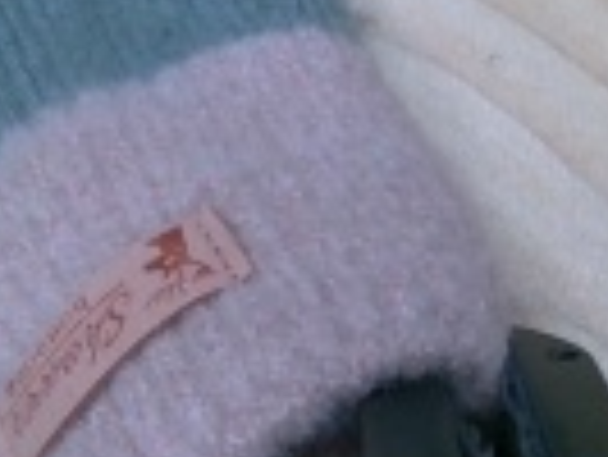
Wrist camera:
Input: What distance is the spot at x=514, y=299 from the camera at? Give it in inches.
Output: 5.4
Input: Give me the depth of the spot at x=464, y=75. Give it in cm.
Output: 15.3
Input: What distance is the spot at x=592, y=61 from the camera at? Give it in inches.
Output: 6.0
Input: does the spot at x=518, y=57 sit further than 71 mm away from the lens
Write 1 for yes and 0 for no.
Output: 1
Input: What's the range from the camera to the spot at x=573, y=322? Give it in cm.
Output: 13.6
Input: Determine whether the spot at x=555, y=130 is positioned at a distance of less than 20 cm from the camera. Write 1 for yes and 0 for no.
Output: 1
